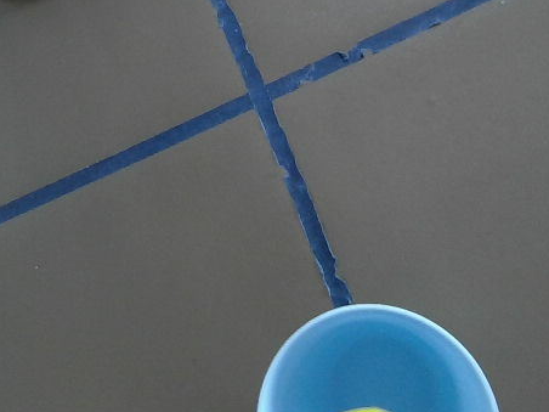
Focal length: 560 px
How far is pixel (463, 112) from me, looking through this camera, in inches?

10.9 inches.

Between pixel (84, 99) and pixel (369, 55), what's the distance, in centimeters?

16.5 centimeters.

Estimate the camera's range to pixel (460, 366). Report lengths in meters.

0.211 meters.

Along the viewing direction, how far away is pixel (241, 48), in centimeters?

30.8 centimeters.

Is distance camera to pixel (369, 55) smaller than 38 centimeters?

Yes.

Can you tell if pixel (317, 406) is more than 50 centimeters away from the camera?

No.

